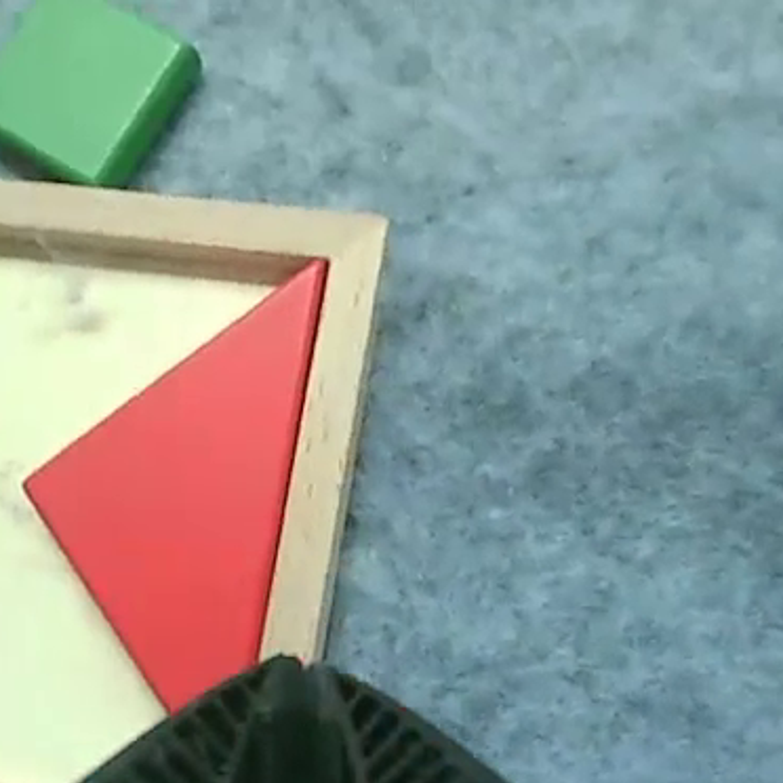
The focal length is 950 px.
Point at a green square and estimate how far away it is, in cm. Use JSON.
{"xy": [89, 83], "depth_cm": 18.5}
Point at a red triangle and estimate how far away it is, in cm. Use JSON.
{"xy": [163, 504], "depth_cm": 16.7}
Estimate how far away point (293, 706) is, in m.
0.112
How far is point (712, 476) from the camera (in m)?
0.164
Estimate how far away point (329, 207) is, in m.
0.184
